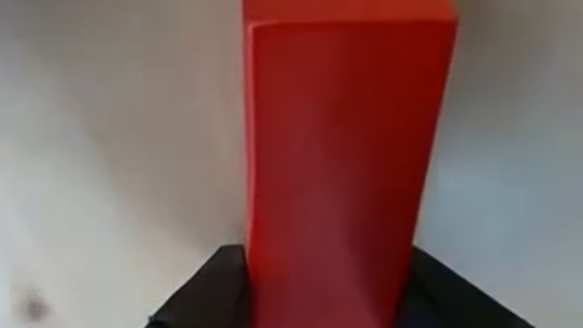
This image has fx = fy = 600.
[request] Who's closer to the camera, the spot at pixel x=504, y=154 or the red block at x=339, y=149? Answer in JSON.
[reply] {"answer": "red block at x=339, y=149"}
[request] What is the distance between the spot at pixel x=176, y=278 and the red block at x=339, y=149, measured point to point? I need it in centimeters. Answer in JSON.
[reply] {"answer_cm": 5.3}
[request] From where the camera is, is the spot at pixel x=254, y=193 the more distant one compared to the spot at pixel x=50, y=269? Answer in JSON.
[reply] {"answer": false}
[request] Estimate the distance from the camera to the spot at pixel x=176, y=278. I need it in centimeters. Answer in JSON.
[reply] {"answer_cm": 11.4}
[request] Of the spot at pixel x=82, y=206 and the spot at pixel x=274, y=138, which is a longer way from the camera? Answer in JSON.
[reply] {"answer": "spot at pixel x=82, y=206"}
[request] Estimate the distance from the camera to the spot at pixel x=32, y=47. I need it in centimeters. Answer in JSON.
[reply] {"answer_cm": 8.7}
